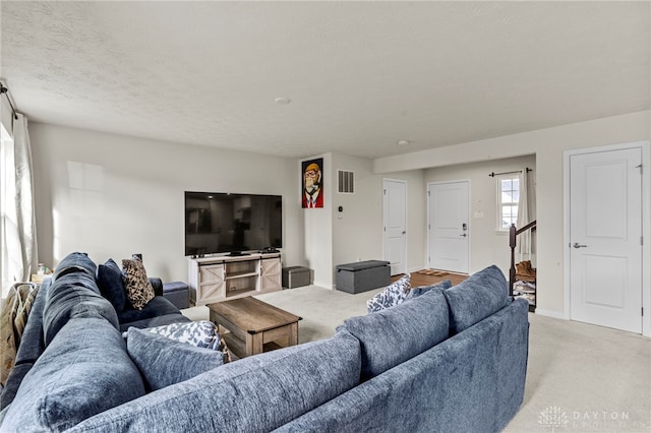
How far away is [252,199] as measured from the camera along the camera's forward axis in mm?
5484

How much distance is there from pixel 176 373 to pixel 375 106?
9.50 feet

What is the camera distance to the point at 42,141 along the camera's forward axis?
3.82m

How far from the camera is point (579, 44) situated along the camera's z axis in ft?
6.73

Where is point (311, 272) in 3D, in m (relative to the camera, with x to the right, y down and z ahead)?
(-0.26, 1.05, 5.97)

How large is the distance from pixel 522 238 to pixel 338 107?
4382 millimetres

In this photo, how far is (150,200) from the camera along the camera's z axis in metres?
4.57

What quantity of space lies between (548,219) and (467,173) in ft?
8.93

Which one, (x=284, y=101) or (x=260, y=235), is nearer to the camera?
(x=284, y=101)

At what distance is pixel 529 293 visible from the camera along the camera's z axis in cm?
447

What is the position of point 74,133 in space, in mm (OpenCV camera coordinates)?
(-3145, -1040, 4031)

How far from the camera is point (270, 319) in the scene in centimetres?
277

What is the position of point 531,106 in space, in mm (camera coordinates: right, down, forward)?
(2052, -1099, 3201)

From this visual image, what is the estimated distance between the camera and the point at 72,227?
404 centimetres

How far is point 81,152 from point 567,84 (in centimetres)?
531

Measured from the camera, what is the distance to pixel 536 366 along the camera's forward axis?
8.91ft

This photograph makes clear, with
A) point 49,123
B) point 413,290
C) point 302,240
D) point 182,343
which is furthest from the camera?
point 302,240

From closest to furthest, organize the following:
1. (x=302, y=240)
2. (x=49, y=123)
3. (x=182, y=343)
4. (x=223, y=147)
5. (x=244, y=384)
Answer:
1. (x=244, y=384)
2. (x=182, y=343)
3. (x=49, y=123)
4. (x=223, y=147)
5. (x=302, y=240)

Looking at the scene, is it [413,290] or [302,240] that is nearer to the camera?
[413,290]

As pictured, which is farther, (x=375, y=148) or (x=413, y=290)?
(x=375, y=148)

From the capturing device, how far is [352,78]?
256cm

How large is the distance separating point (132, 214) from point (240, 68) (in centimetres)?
309

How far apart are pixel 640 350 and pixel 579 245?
3.95 feet
